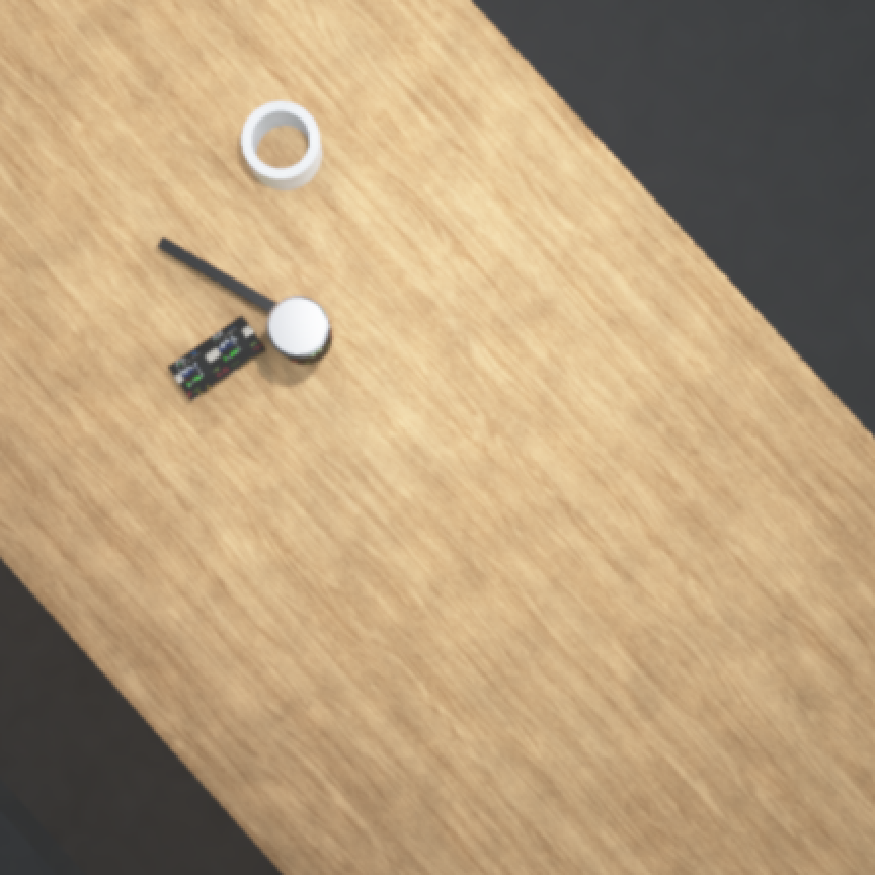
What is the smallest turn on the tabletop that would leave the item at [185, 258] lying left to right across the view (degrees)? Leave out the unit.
30
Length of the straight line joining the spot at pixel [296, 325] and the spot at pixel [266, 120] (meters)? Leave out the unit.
0.292
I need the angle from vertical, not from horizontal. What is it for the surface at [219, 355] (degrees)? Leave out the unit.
90
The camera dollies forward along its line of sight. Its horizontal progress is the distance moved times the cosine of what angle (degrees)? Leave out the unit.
84
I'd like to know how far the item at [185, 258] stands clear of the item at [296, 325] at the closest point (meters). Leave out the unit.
0.010
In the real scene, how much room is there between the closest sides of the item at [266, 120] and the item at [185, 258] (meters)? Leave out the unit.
0.131
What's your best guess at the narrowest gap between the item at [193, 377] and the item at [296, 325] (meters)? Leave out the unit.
0.016
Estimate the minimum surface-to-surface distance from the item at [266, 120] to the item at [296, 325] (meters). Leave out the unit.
0.162
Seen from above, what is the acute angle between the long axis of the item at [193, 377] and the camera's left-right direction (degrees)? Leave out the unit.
35
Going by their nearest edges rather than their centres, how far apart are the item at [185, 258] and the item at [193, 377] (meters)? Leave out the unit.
0.021
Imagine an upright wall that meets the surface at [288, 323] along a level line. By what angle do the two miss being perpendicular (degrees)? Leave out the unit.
0
